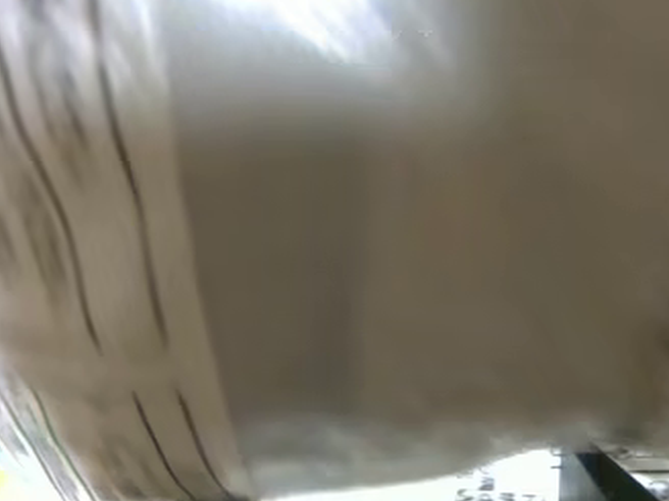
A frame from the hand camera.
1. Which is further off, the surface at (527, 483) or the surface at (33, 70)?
The farther one is the surface at (527, 483).
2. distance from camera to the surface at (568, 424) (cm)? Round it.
Estimated at 10 cm.
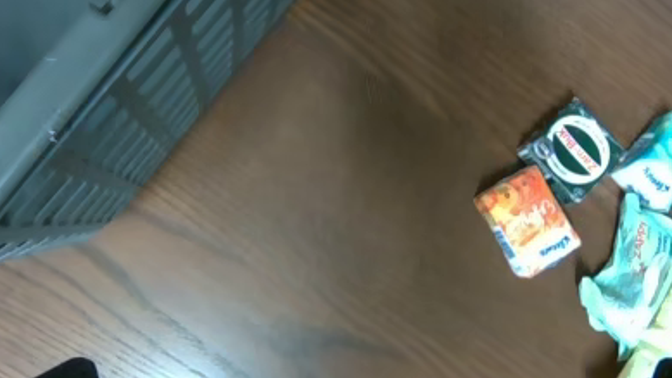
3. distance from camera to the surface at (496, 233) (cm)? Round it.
Estimated at 43 cm.
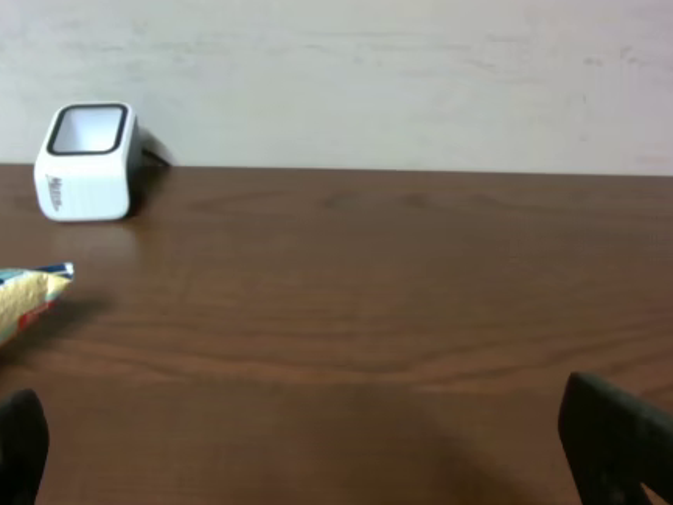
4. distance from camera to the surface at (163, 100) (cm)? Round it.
Estimated at 56 cm.
